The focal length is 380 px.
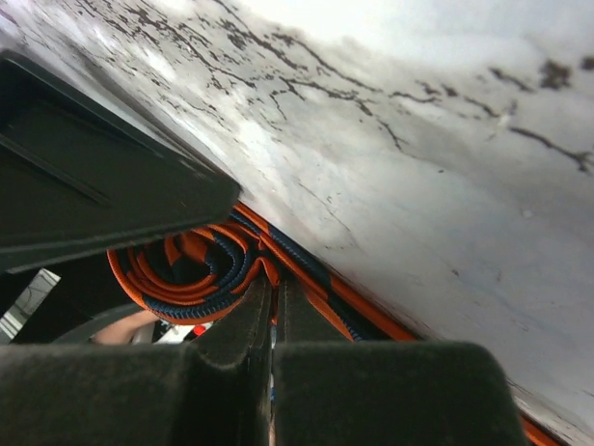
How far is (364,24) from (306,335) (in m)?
0.06

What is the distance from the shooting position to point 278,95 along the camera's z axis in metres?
0.06

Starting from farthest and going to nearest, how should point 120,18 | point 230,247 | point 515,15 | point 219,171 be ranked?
point 230,247
point 219,171
point 120,18
point 515,15

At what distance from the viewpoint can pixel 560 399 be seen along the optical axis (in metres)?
0.08

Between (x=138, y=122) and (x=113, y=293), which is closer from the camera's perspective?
(x=138, y=122)

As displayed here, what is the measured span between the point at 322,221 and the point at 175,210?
0.142 ft

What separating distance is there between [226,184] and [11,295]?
110 millimetres

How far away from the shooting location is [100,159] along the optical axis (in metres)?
0.12

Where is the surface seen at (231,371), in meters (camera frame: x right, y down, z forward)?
(-0.007, 0.016, 0.042)

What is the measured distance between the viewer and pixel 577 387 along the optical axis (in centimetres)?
7.5

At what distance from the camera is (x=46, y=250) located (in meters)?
0.10

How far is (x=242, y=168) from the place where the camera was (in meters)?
0.10

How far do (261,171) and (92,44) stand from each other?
0.06 meters

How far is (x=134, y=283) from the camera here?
141 mm

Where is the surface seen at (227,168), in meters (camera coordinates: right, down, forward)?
(-0.020, -0.016, 0.111)

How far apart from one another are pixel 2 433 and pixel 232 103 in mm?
64

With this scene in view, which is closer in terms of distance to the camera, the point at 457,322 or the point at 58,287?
the point at 457,322

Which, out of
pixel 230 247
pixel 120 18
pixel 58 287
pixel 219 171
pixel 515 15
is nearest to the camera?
pixel 515 15

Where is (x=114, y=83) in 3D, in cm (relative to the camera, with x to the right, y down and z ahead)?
(-5.8, -4.4, 12.0)

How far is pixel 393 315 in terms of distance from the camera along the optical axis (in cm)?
11.6

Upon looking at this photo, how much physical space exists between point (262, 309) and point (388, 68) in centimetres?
7.1

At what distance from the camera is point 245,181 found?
110mm

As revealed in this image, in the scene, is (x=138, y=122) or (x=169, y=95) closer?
(x=169, y=95)
